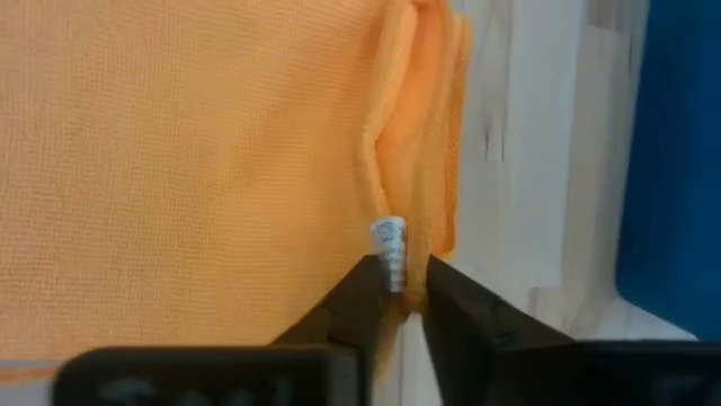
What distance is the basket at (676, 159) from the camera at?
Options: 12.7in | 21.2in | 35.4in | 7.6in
7.6in
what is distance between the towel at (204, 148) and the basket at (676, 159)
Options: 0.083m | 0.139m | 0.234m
0.234m
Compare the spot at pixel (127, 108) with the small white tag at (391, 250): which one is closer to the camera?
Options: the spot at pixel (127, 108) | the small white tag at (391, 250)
the small white tag at (391, 250)
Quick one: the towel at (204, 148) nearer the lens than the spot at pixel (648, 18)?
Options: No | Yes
Yes
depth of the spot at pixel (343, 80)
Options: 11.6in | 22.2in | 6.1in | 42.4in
6.1in
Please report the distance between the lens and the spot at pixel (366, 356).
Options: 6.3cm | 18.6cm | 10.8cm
6.3cm
